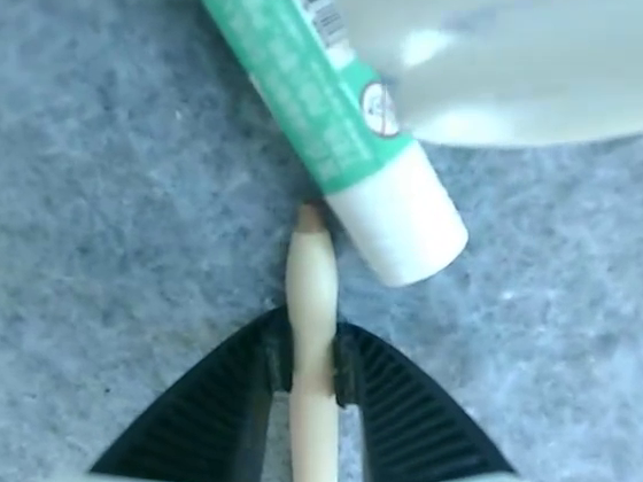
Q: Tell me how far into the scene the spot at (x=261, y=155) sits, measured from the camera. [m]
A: Depth: 0.104 m.
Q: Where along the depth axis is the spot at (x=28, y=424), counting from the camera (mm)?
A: The camera is 131 mm from the spot at (x=28, y=424).
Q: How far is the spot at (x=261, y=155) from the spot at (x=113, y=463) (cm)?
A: Around 5.9 cm, point to point.
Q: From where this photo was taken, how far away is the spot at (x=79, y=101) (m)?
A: About 0.102 m from the camera.
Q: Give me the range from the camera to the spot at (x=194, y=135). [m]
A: Roughly 0.103 m.
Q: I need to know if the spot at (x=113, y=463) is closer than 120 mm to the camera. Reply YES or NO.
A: YES.
